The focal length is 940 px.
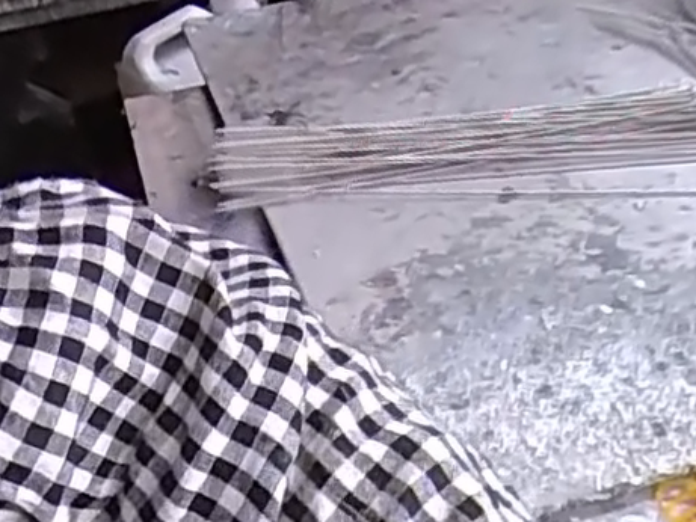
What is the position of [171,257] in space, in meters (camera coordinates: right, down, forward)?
(-0.044, -0.001, 0.233)

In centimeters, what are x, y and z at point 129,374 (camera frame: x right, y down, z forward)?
(-5.4, 2.8, 22.7)

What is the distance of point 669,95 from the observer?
0.640 metres

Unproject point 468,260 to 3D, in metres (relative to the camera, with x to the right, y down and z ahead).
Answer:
(0.070, 0.000, 0.547)

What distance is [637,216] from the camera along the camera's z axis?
56.2 cm

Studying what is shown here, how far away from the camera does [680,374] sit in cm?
47.1

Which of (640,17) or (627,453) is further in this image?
(640,17)

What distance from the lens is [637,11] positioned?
2.327ft

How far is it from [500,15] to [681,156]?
0.708ft

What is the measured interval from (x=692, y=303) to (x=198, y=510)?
1.179 feet

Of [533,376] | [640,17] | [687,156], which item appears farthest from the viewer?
[640,17]

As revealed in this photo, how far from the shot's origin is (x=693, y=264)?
53.0cm

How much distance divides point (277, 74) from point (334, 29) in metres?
0.069

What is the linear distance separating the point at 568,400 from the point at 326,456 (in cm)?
26.7

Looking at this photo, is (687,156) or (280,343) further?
(687,156)

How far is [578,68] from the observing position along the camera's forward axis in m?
0.685

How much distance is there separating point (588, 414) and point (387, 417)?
0.816 ft

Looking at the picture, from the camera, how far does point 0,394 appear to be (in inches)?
8.05

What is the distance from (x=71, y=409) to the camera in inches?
8.22

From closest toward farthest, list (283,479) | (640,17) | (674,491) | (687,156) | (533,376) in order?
(283,479) < (674,491) < (533,376) < (687,156) < (640,17)

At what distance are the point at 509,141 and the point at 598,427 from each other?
0.235m

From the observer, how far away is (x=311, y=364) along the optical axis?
0.798 feet
